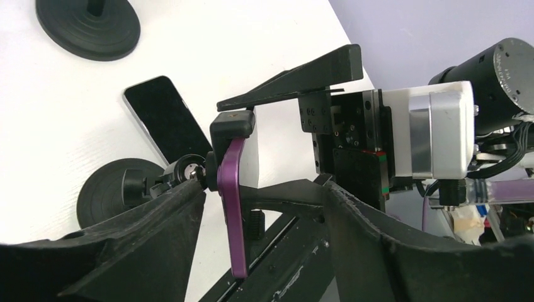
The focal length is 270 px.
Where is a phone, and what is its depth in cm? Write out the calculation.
Position in the image: (152, 99)
Edge pixels: (147, 134), (187, 109)
Size in pixels = √((187 - 147)² + (134 - 109)²) = 47 px
Real size ≈ 6.9 cm
Depth = focal length × real size / size in pixels = 270 × 6.9 / 47 = 39.6 cm
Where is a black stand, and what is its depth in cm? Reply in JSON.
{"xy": [93, 26], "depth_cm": 33.9}
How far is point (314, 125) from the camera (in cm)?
25.0
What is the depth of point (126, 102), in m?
0.355
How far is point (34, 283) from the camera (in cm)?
5.0
